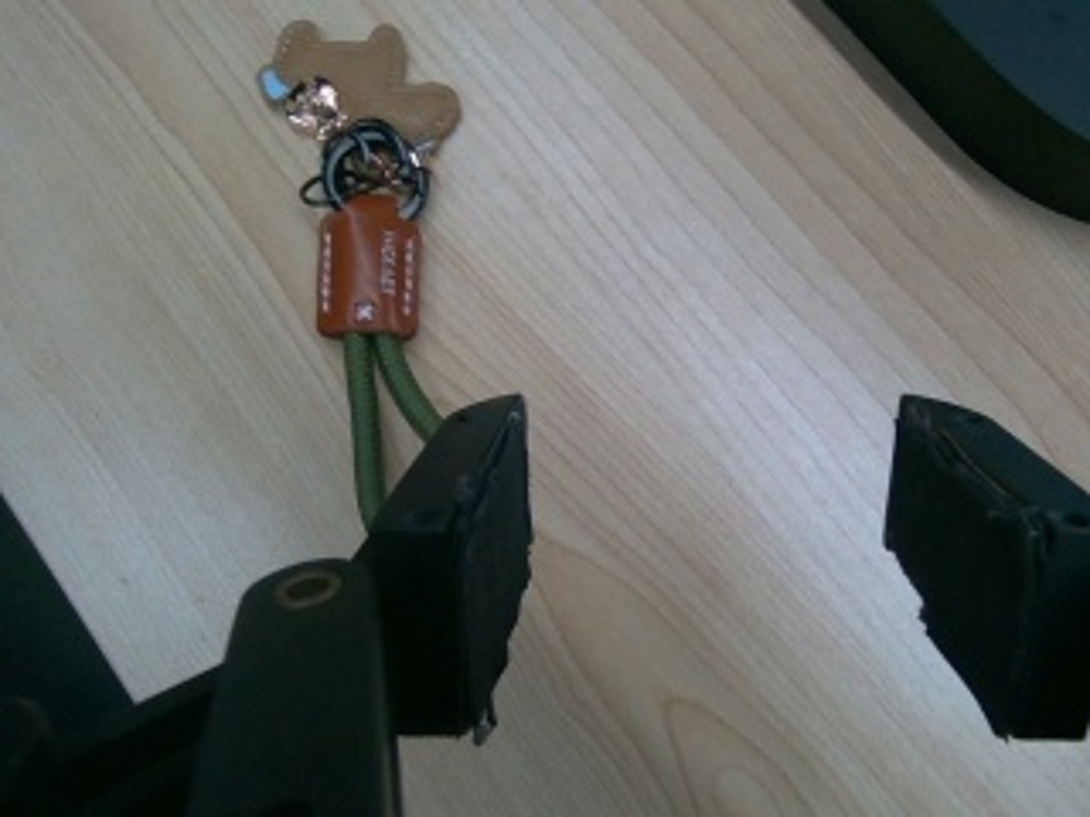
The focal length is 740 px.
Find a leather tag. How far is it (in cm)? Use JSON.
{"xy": [369, 263], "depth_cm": 19.0}
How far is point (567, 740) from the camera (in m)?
0.181
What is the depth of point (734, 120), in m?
0.211
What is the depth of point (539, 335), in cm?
20.0
